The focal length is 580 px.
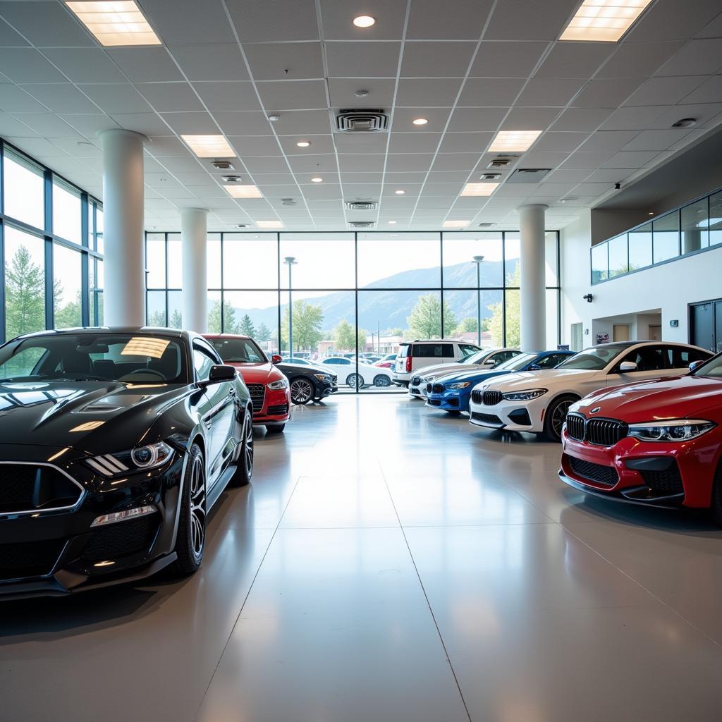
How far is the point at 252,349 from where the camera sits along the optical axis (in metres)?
9.34

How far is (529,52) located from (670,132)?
4703 mm

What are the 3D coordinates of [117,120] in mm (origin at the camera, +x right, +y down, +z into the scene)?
(-4013, -3966, 9539)

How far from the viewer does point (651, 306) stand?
1362cm

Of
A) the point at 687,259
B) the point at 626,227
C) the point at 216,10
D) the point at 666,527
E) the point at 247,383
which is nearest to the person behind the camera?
the point at 666,527

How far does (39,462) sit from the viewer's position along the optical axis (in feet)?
8.10

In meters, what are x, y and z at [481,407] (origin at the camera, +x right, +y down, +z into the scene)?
(1.71, 0.66, 8.21)

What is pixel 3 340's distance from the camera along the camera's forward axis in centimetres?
1007

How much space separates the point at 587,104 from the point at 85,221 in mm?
11301

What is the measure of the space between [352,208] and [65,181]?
687cm

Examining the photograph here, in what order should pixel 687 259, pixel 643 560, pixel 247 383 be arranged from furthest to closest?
pixel 687 259 > pixel 247 383 > pixel 643 560

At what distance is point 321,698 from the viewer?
6.67ft

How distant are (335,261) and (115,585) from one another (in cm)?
1677

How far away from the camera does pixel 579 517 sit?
426cm

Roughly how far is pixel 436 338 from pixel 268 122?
8318mm

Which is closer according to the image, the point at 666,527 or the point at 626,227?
the point at 666,527

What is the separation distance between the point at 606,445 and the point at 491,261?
15816 mm

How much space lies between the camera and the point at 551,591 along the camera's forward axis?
2.93 meters

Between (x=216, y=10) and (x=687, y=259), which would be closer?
(x=216, y=10)

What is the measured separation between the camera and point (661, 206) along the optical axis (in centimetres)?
1659

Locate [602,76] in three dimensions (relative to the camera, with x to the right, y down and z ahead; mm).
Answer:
(3372, -3972, 8086)

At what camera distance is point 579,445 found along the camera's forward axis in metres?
4.55

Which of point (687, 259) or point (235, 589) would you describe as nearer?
point (235, 589)
